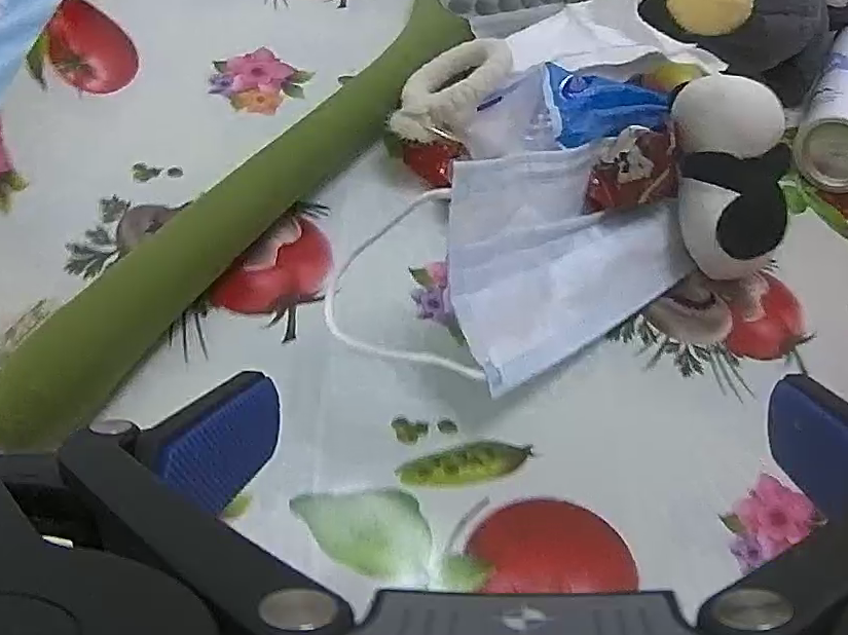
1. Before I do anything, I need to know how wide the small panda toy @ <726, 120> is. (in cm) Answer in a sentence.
The width across the small panda toy @ <726, 120> works out to 5.5 cm.
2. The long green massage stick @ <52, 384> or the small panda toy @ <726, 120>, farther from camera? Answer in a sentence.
Of the two, the long green massage stick @ <52, 384> and the small panda toy @ <726, 120>, the farther is the small panda toy.
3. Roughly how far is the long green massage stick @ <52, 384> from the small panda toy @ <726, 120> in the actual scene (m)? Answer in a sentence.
The distance of the long green massage stick @ <52, 384> from the small panda toy @ <726, 120> is about 0.331 m.
